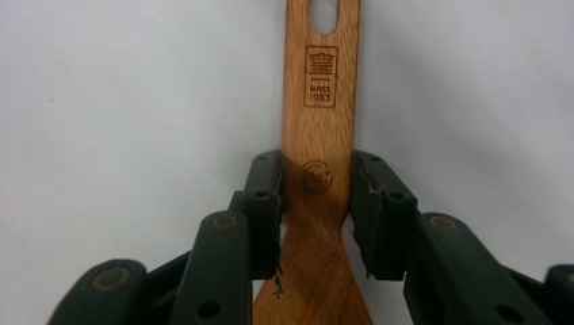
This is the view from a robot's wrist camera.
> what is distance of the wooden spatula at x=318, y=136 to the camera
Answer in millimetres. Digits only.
90
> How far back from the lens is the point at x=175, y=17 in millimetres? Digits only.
104
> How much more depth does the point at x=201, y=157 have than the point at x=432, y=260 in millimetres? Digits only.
48
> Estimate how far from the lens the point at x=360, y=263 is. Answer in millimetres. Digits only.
99
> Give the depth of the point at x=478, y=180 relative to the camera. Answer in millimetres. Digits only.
115
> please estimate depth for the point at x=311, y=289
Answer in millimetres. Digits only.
96
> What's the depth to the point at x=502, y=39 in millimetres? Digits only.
109
